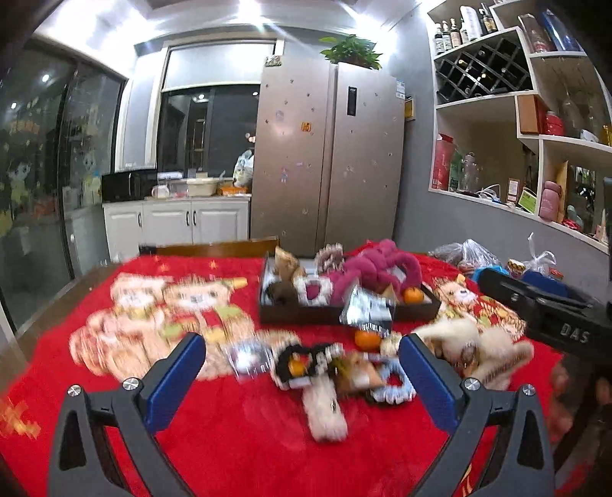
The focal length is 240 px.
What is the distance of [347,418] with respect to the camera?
19.7 cm

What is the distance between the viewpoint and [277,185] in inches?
49.39

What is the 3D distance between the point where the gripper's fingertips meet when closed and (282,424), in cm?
13.5

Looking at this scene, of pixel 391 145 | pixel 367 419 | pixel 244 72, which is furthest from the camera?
pixel 244 72

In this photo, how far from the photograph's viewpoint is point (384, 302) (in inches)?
13.40

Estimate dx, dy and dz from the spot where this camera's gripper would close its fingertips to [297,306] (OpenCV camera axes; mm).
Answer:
(-5, 26, 201)

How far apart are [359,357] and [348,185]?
1.225 m

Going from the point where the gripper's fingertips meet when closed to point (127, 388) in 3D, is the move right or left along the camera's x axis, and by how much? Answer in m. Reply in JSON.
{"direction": "left", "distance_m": 0.062}

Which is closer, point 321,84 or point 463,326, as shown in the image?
point 463,326

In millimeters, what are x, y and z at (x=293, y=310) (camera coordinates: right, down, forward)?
(-11, 67, 334)

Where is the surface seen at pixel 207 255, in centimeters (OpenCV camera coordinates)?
(-29.2, -2.4, 69.6)

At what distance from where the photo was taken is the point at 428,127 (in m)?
1.039

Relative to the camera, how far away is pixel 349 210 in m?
1.354

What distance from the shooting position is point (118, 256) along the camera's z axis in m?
1.614

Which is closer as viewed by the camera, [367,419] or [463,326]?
[367,419]

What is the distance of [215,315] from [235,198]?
145.7 cm

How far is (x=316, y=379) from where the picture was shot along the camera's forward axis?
0.675 ft

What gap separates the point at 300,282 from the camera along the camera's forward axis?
36.8cm

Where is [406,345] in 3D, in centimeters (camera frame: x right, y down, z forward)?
(5.1, 4.0, 10.1)

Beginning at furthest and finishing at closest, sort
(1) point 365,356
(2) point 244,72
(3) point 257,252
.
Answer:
(2) point 244,72, (3) point 257,252, (1) point 365,356

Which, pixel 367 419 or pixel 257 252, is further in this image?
pixel 257 252

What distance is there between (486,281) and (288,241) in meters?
1.280

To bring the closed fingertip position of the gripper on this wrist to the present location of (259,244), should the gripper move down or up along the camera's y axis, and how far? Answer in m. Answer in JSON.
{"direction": "up", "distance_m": 0.092}

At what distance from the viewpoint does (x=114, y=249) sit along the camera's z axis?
1586 mm

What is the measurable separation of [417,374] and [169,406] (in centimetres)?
10.4

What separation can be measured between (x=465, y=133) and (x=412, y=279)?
1.167 m

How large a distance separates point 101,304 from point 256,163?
1.092m
